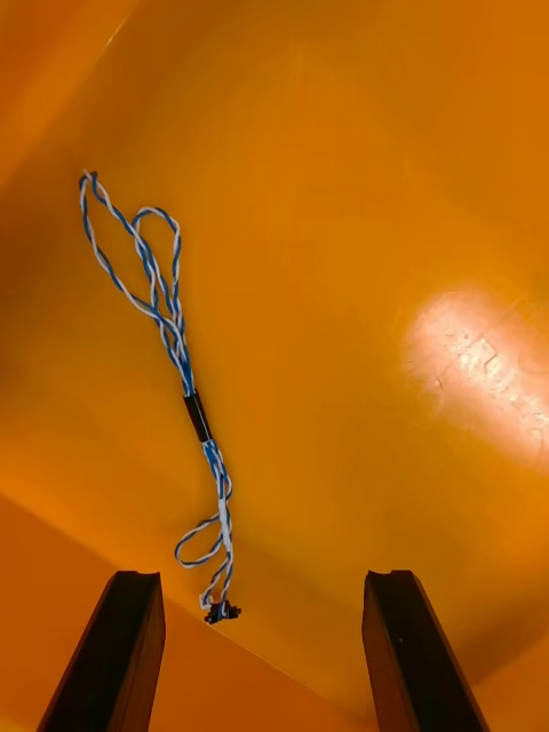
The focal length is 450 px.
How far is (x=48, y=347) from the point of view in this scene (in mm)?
156

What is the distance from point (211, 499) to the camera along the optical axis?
0.18 meters

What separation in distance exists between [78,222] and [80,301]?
26 millimetres

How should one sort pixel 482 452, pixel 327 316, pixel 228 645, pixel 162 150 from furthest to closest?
pixel 228 645
pixel 482 452
pixel 327 316
pixel 162 150

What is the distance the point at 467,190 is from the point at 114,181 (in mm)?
114

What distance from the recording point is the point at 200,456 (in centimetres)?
17.4

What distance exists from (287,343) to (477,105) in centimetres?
9.6

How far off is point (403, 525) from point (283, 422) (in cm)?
7.2

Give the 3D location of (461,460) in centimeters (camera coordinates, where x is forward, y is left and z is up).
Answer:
(18.2, -8.0, -3.8)

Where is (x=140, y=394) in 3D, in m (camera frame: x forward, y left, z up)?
(0.164, 0.045, -0.010)

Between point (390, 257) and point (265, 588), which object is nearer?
point (390, 257)

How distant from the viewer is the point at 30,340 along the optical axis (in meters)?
0.15

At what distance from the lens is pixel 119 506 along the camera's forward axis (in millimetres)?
179

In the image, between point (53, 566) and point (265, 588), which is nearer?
point (53, 566)

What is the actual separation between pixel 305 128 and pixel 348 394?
0.09 metres

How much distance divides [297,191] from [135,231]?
5.3 centimetres

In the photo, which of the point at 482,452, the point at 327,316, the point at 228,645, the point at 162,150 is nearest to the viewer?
the point at 162,150

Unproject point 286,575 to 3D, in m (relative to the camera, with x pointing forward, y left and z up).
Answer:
(0.195, -0.009, -0.091)

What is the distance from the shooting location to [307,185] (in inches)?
5.68

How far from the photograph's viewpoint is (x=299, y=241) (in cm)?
15.0

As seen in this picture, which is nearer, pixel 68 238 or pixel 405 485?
pixel 68 238

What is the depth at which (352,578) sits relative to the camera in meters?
0.20

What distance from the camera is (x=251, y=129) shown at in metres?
0.14
